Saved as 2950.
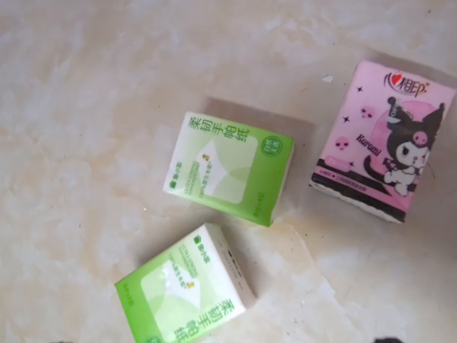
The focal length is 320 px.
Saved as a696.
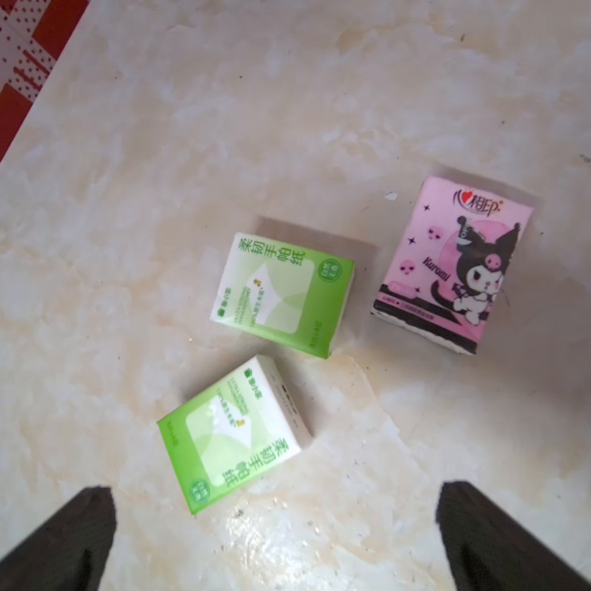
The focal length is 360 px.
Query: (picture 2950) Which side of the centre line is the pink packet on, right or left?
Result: right
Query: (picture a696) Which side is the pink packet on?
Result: right
